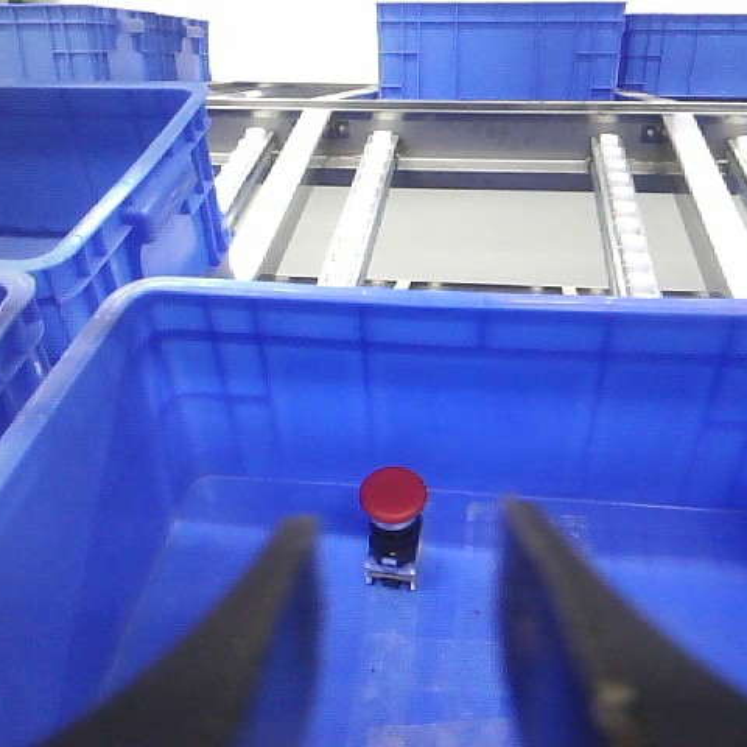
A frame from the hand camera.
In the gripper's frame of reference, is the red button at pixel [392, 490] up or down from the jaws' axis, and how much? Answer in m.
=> down by 0.153 metres
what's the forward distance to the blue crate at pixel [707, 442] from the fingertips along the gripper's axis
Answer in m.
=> 0.324 metres
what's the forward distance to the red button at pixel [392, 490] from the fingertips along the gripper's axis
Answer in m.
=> 0.280 metres
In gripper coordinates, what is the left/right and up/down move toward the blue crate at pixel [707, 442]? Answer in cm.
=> right by 18.5 centimetres, down by 14.3 centimetres
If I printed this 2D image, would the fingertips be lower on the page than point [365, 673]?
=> no
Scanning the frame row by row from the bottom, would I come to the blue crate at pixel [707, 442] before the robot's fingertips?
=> no
